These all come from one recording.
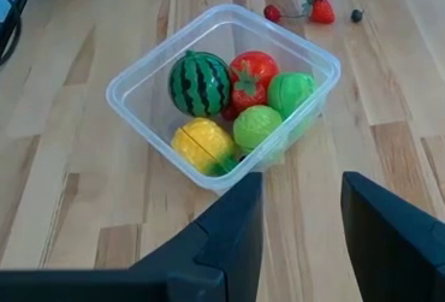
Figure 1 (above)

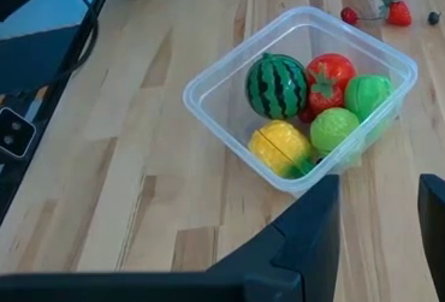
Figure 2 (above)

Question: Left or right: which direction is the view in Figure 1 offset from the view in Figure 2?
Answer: right

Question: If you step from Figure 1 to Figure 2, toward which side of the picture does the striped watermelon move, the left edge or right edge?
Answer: right edge

